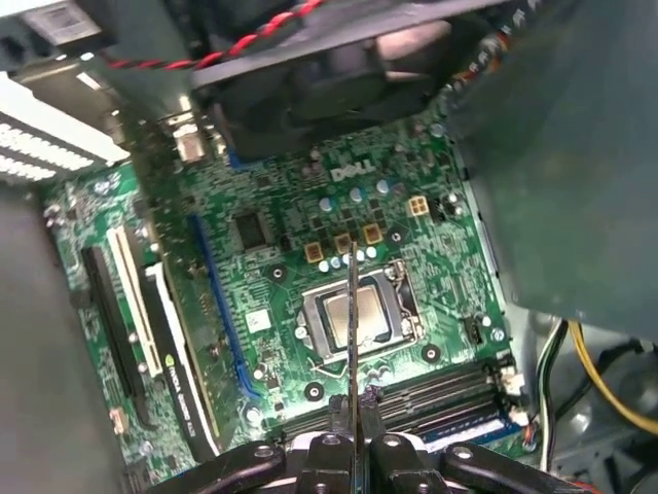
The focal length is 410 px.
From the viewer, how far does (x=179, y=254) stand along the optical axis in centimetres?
19.0

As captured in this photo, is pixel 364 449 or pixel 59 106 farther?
pixel 59 106

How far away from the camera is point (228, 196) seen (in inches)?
9.61

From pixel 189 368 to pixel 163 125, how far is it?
0.123 meters

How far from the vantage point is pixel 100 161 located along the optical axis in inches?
8.90

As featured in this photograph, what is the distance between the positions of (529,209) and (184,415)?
0.621 feet

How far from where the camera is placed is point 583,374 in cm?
26.6

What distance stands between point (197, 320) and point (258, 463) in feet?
0.351

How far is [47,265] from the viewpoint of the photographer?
0.231 m

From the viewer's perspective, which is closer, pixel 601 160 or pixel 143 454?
pixel 601 160

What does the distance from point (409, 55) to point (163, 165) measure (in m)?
0.132

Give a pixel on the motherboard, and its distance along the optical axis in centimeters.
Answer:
[269,310], 24.5 centimeters

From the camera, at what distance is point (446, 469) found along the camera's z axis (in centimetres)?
9.7

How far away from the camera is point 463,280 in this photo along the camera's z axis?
0.826 ft

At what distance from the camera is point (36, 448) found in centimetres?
18.5

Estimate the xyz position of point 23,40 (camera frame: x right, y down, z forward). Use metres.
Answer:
(-0.087, -0.061, 0.116)

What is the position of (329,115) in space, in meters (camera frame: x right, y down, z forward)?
(0.001, -0.055, 0.164)
